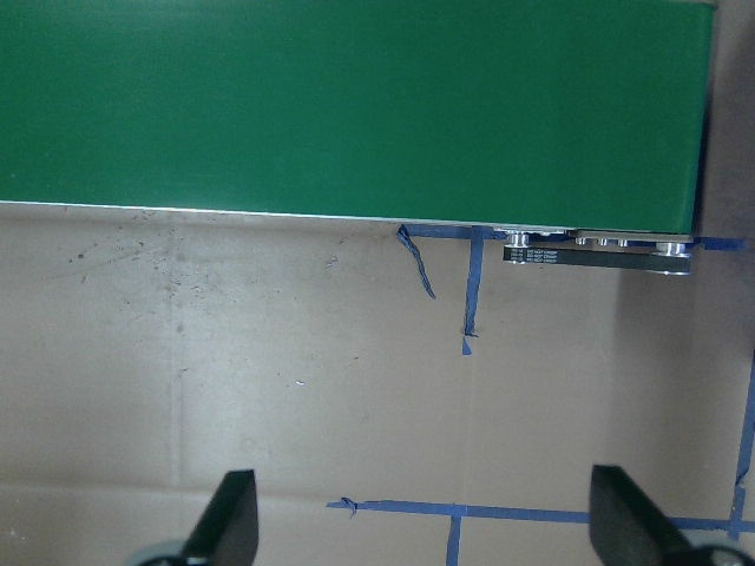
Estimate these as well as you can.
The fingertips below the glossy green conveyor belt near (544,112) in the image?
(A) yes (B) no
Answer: (A) yes
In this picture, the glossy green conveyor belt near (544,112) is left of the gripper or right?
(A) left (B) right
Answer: (B) right
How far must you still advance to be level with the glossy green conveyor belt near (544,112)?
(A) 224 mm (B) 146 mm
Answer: (A) 224 mm
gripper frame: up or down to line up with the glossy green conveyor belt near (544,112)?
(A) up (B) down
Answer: (A) up
